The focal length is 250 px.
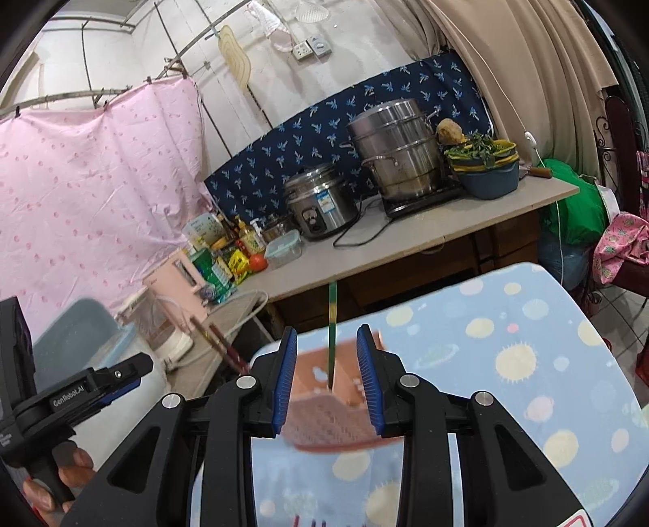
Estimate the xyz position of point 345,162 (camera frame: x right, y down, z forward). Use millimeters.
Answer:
(90, -507, 1080)

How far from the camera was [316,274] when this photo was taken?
73.7cm

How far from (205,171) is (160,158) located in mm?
333

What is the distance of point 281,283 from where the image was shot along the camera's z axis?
0.801m

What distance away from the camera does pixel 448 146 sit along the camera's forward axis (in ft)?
2.479

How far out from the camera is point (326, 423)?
24.2 cm

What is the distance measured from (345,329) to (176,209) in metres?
1.004

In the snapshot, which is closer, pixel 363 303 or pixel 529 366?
pixel 529 366

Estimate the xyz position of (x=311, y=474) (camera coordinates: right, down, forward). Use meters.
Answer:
(-0.020, 0.276, 0.261)

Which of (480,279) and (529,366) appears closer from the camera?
(529,366)

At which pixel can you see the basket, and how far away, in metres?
(337, 422), 0.238 metres

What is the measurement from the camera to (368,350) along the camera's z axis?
0.099 metres

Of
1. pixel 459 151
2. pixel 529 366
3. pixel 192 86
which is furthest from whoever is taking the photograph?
pixel 192 86

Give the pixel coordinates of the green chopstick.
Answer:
[333,320]

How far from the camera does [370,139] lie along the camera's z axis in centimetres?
69.8

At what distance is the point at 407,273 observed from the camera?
0.747 meters

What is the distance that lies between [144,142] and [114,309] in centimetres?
77.6

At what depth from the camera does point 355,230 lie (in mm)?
903

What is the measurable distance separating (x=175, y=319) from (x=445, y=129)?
1.124 meters
